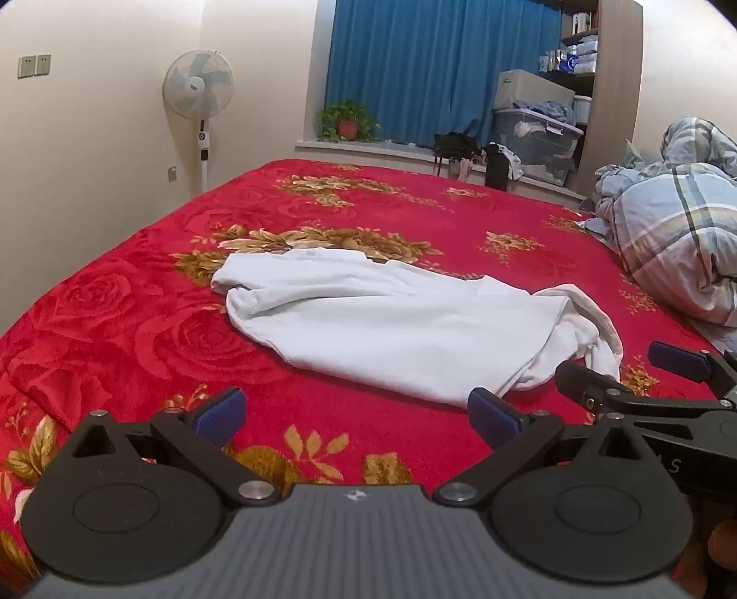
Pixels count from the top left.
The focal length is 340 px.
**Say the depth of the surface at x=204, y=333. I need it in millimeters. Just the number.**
393

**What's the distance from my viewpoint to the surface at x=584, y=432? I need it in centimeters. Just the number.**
7.9

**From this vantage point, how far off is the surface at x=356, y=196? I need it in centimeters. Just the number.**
106.3

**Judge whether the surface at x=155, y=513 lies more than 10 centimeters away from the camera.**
No.

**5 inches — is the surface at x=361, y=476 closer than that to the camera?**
No.

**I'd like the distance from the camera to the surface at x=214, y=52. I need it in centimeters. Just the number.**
138.9

